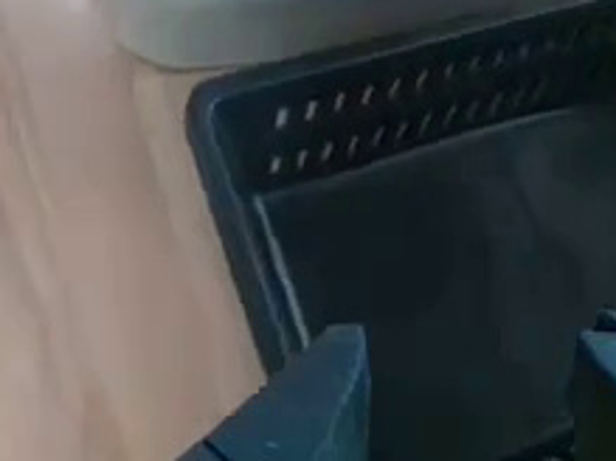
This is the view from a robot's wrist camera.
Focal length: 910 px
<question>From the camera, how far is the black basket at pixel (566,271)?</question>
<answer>Approximately 12.0 inches</answer>
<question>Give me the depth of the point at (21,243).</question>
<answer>Approximately 11.2 inches</answer>
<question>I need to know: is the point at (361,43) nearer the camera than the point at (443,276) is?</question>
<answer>Yep</answer>
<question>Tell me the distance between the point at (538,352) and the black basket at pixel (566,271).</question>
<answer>Approximately 1.2 inches</answer>
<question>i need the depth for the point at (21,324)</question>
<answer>Approximately 11.0 inches</answer>
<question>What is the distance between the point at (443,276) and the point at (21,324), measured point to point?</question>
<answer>Approximately 5.1 inches</answer>
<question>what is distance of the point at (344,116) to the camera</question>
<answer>Approximately 10.5 inches</answer>
